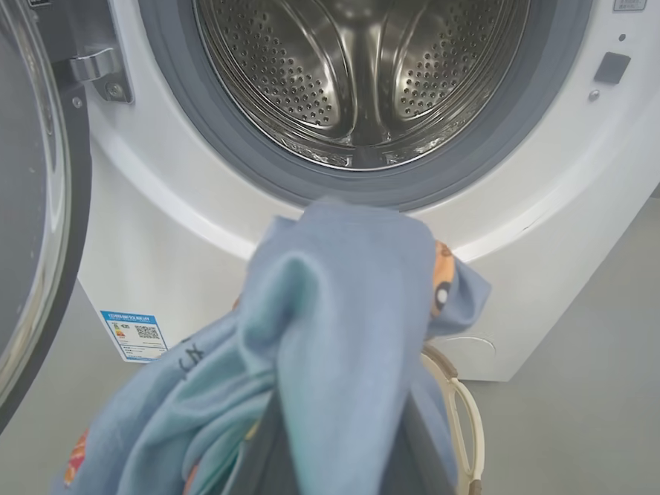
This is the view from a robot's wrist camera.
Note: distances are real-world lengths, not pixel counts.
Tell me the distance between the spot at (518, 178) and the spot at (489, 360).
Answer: 27.8 cm.
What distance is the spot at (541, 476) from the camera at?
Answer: 44.9 cm.
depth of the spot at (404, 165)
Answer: 35.0 cm.
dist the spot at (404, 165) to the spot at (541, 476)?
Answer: 43.3 cm.
